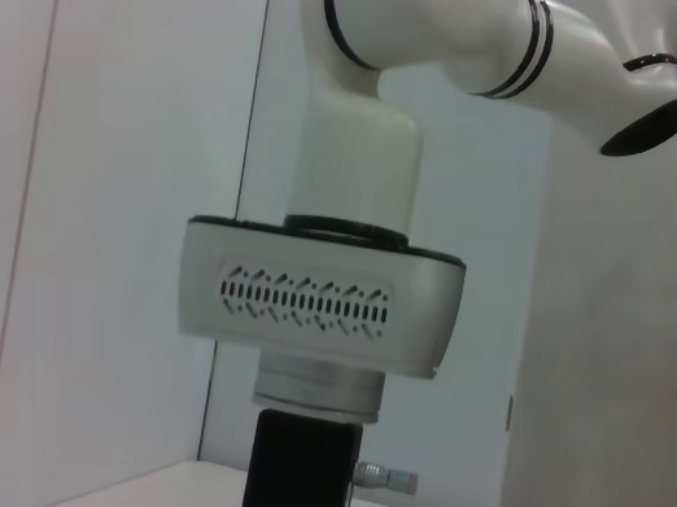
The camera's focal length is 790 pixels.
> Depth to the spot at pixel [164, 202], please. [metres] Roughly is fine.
It's roughly 0.88 m from the lens.
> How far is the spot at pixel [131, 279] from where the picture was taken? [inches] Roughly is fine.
33 in, roughly.
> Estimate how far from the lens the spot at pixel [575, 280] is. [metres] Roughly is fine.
The spot at pixel [575, 280] sits about 1.76 m away.
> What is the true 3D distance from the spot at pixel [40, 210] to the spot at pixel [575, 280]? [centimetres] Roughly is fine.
About 133 cm apart.
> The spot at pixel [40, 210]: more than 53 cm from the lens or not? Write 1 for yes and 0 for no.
1
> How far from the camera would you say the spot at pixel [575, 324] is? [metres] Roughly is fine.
Approximately 1.76 m.
